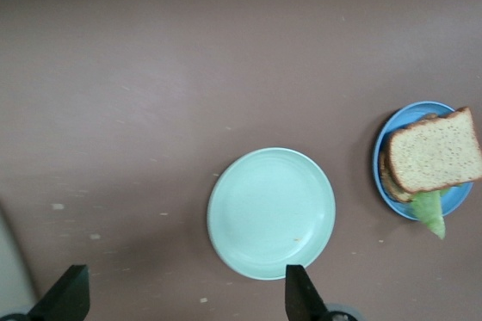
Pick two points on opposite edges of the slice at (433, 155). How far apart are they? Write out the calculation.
Actual size ≈ 10.8 cm
Endpoints: (424, 121), (442, 188)
Size in pixels = √((442 - 424)² + (188 - 121)²) = 69 px
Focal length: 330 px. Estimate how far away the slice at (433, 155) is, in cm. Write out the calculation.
Distance = focal length × actual size / size in pixels = 330 × 10.8 / 69 = 51.7 cm
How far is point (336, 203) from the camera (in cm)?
54.7
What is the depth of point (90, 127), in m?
0.465
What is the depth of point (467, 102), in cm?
59.3
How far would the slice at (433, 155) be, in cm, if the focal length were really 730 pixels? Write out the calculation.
Distance = focal length × actual size / size in pixels = 730 × 10.8 / 69 = 114.3 cm
